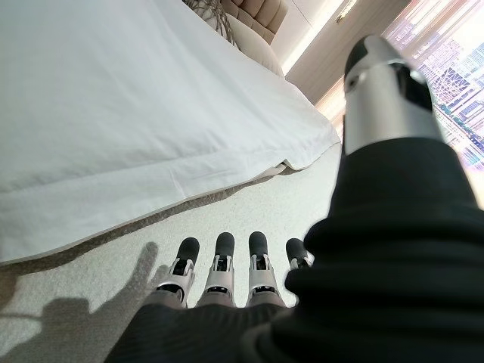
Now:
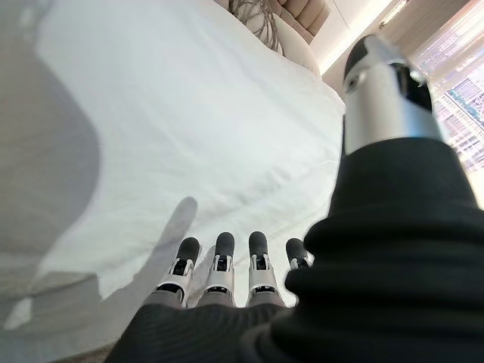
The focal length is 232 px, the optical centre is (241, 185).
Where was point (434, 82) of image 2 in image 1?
hidden
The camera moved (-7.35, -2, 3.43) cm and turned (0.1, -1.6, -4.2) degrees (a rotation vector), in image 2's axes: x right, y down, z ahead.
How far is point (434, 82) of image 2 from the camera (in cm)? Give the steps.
In image 1: hidden, so can't triangulate
Depth by eye ≈ 97.7 cm
